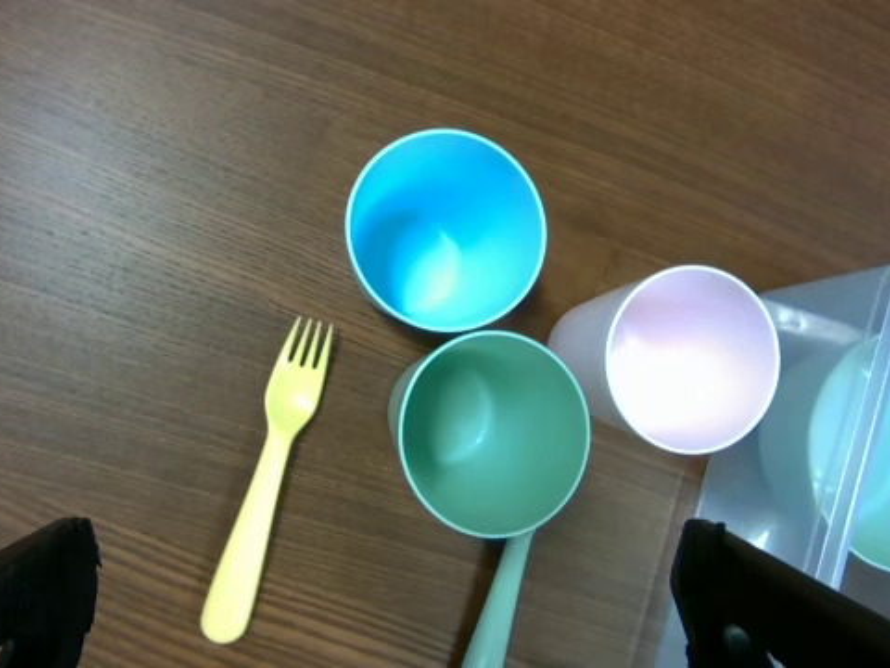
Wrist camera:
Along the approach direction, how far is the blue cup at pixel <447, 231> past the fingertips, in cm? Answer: The approach depth from the fingertips to the blue cup at pixel <447, 231> is about 22.6 cm.
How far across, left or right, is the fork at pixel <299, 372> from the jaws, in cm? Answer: In the left-right direction, the fork at pixel <299, 372> is displaced from the claw by 4.3 cm to the left.
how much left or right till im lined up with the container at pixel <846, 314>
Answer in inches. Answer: With respect to the gripper tips, the lateral displacement of the container at pixel <846, 314> is 7.9 in to the right.
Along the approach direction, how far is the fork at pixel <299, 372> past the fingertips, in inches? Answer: Depth-wise, along the approach, the fork at pixel <299, 372> lies in front of the fingers by 7.4 in.
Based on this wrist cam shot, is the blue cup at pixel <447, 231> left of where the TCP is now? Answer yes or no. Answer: No
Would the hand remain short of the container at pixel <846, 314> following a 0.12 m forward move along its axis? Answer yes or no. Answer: Yes
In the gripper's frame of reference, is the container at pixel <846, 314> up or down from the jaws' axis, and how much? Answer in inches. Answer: In the end effector's frame, the vertical correction needed to align with the container at pixel <846, 314> is 1.4 in down.
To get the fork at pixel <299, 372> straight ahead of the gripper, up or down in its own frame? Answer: In the end effector's frame, the vertical direction toward the fork at pixel <299, 372> is down.
